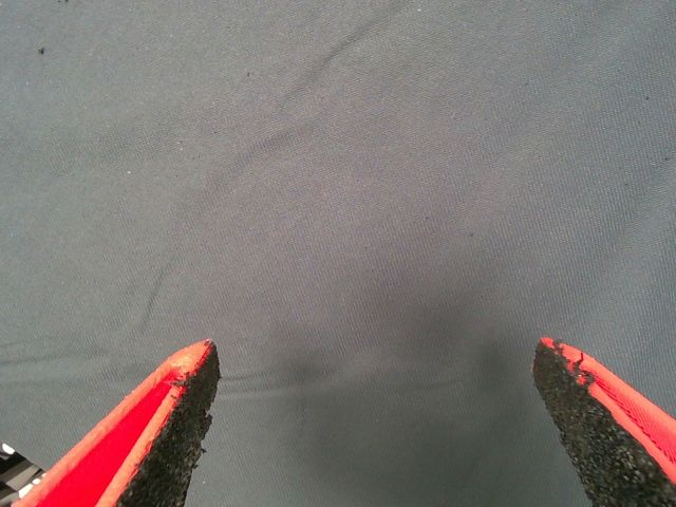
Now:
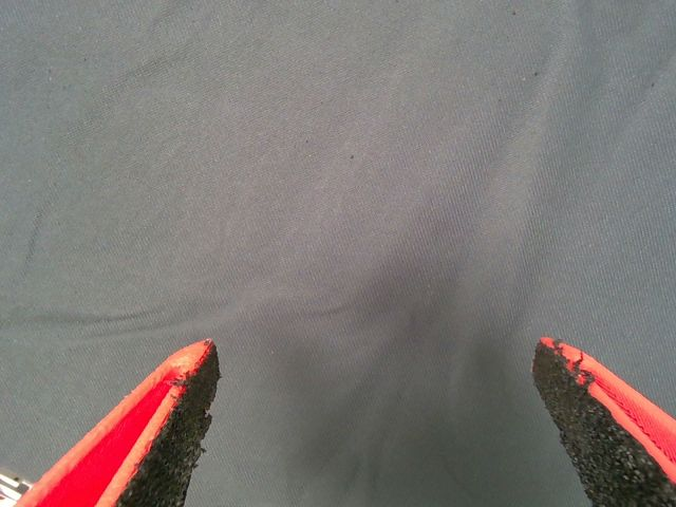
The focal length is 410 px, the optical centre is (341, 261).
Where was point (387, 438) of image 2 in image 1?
out of view
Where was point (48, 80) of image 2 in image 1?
[178, 151]
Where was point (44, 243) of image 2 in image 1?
[163, 303]
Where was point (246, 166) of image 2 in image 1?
[365, 239]
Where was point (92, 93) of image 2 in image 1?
[219, 163]
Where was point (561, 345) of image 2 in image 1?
on the gripper
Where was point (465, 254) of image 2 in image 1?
[579, 335]
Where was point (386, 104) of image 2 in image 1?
[508, 184]
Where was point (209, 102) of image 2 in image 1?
[332, 176]
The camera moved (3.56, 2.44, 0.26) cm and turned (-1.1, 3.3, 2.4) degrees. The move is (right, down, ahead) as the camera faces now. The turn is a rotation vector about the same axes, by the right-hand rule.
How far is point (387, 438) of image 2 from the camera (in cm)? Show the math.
Same point in image 1: out of view, so can't triangulate
Depth ~ 16.9 cm
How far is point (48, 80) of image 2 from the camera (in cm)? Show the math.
Same point in image 1: (178, 151)
Lens distortion: small
Corrected for the turn = (178, 151) rotated by (1.1, -3.3, -2.4) degrees = (144, 147)
Parallax in x = 144 - 48 = 96 px
Pixels from centre = 144 - 341 = -197 px
Depth = (focal length * move right - pixels from centre * move ahead) / parallax = (410 * 3.56 - (-197) * 0.26) / 96 = (1459.6 - (-51.22)) / 96 = 1510.82 / 96 = 15.7 cm
